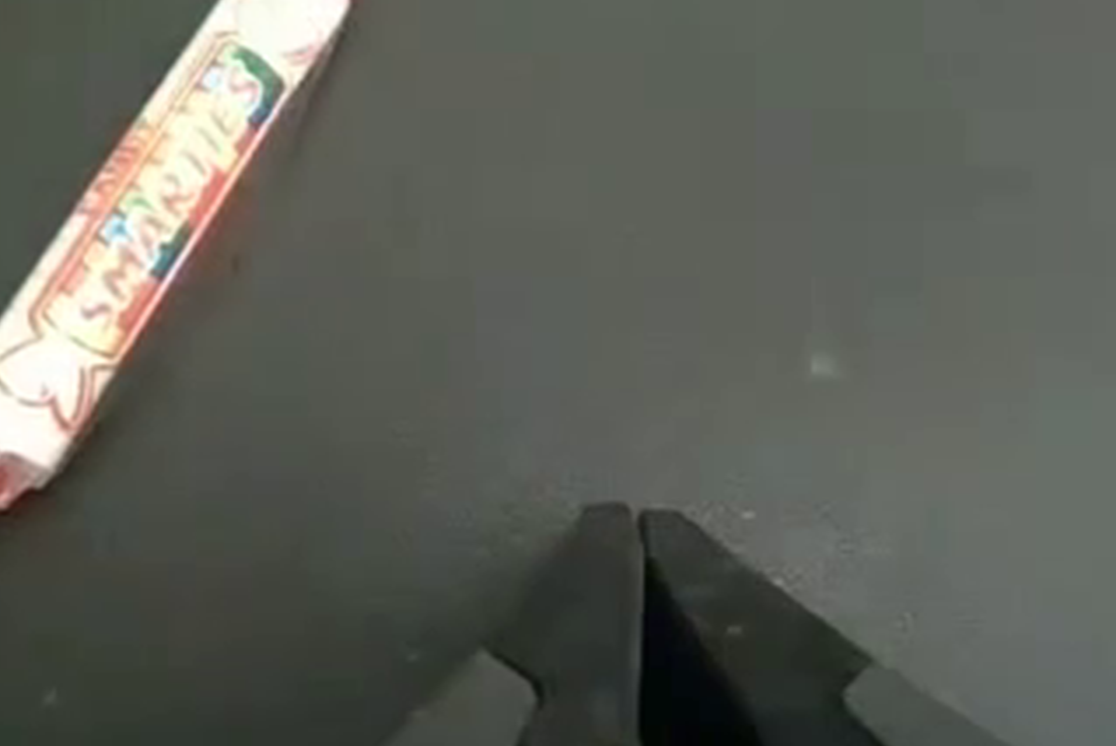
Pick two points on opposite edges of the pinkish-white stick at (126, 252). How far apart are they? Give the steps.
True span ≈ 1.2 cm
Edge pixels: (70, 211), (169, 284)
Span in pixels = √((169 - 70)² + (284 - 211)²) = 123 px
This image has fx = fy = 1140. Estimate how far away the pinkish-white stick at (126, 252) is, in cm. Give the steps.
Depth = focal length × true span / span in pixels = 1140 × 1.2 / 123 = 11.1 cm
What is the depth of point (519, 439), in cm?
12.2
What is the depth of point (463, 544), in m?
0.119
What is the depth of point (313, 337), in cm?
12.4
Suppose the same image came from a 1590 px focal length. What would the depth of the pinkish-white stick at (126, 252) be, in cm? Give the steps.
Depth = focal length × true span / span in pixels = 1590 × 1.2 / 123 = 15.5 cm
